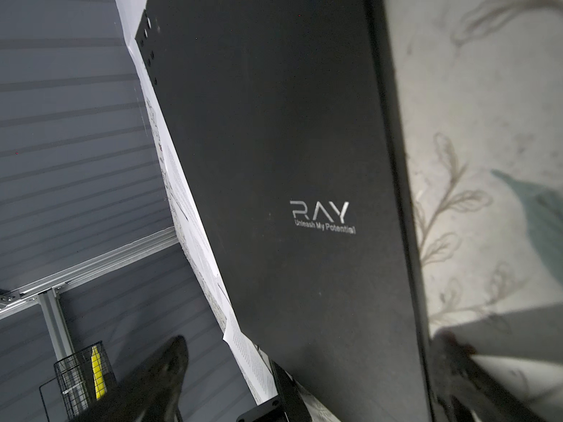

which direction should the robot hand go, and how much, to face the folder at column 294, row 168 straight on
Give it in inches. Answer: 0.2 inches to the left and 2.0 inches up.
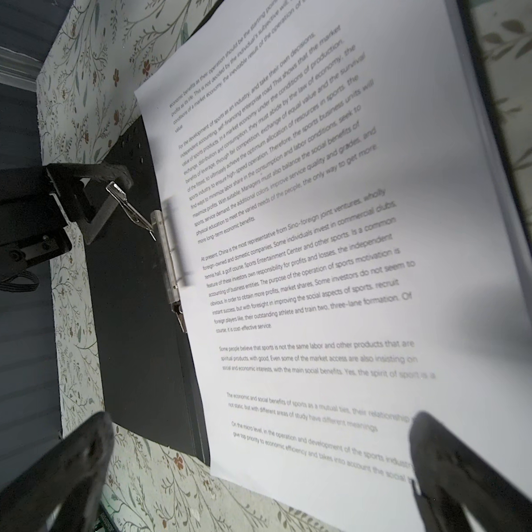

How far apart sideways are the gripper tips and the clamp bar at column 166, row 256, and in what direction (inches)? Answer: 3.2 inches to the left, roughly.
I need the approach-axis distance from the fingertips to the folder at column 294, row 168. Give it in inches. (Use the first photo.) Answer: Approx. 2.0 inches.
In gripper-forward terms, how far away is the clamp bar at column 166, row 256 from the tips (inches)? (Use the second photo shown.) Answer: Looks like 6.7 inches.
